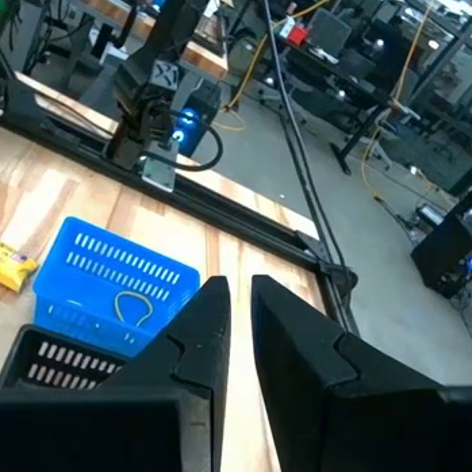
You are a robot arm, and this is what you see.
<question>In this image, how far are the gripper's fingertips from the slotted blue plastic tray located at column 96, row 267? A rough figure will do.</question>
<answer>38 cm.</answer>
